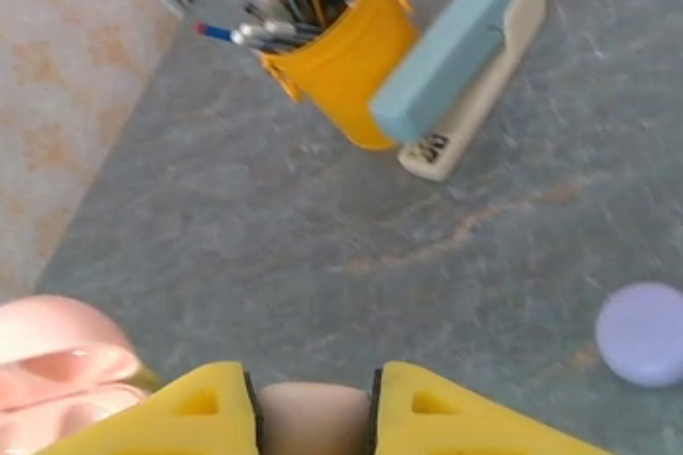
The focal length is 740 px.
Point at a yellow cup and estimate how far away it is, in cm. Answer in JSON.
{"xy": [342, 67], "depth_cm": 48.3}
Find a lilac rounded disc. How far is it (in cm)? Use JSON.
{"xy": [649, 330], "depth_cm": 34.3}
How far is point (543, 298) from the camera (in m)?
0.406
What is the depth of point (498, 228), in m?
0.449
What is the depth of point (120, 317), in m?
0.615
